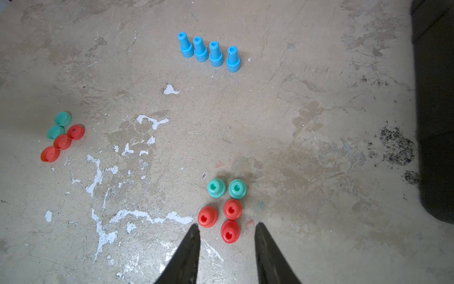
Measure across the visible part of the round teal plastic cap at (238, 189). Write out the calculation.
Real size: about 2.3 cm
Edge pixels: (228, 189), (246, 189)
Apparent size = 246 - 228 = 18 px
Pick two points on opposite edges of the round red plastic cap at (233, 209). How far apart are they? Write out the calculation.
Real size: about 2.4 cm
Edge pixels: (223, 209), (242, 209)
Apparent size = 242 - 223 = 19 px
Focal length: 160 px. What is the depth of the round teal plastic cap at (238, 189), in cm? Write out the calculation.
Depth = focal length * real size / apparent size = 160 * 2.3 / 18 = 20.4 cm
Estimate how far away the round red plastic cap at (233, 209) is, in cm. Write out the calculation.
Depth = focal length * real size / apparent size = 160 * 2.4 / 19 = 20.2 cm
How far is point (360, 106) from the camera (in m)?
0.266
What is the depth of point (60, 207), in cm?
25.7
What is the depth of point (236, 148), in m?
0.262
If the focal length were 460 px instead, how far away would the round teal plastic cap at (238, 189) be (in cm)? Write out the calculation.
Depth = focal length * real size / apparent size = 460 * 2.3 / 18 = 58.8 cm
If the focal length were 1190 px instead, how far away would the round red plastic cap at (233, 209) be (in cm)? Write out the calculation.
Depth = focal length * real size / apparent size = 1190 * 2.4 / 19 = 150.3 cm
